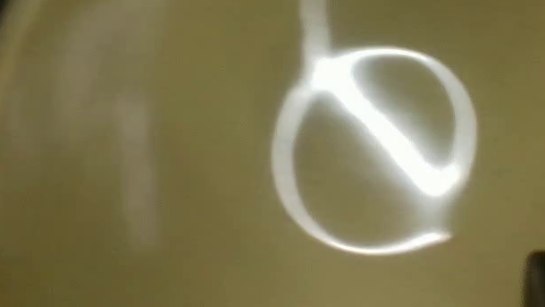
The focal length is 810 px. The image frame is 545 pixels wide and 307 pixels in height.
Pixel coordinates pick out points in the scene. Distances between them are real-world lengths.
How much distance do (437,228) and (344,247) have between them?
32mm

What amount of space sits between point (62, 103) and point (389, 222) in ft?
0.371

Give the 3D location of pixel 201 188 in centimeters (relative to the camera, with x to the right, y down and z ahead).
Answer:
(-2.0, 1.0, 23.3)

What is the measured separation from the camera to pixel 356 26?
24.7cm

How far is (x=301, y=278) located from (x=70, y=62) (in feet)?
0.328

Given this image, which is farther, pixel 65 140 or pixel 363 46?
pixel 363 46

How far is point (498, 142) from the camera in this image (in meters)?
0.261

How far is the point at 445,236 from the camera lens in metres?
0.262

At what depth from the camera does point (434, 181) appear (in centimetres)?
26.2

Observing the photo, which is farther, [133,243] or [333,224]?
[333,224]

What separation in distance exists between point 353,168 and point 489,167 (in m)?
0.046

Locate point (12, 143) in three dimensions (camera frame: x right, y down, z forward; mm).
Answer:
(-56, -2, 185)

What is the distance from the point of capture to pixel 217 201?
0.237m

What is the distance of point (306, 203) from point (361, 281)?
3.0 centimetres

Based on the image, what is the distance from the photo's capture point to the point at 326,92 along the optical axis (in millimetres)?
254

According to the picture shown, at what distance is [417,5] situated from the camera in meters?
0.245

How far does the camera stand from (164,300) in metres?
0.223

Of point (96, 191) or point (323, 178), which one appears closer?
point (96, 191)

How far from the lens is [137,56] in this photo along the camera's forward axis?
0.209 metres

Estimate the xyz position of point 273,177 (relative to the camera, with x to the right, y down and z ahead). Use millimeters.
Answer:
(0, 7, 251)

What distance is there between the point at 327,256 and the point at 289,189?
0.96 inches
